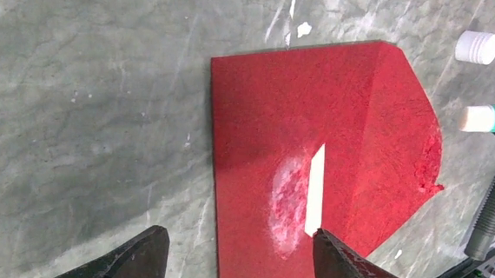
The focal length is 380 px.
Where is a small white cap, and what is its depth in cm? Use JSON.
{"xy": [477, 46], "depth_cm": 24.9}
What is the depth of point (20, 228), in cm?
13.4
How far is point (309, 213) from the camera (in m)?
0.230
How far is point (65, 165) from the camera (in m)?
0.135
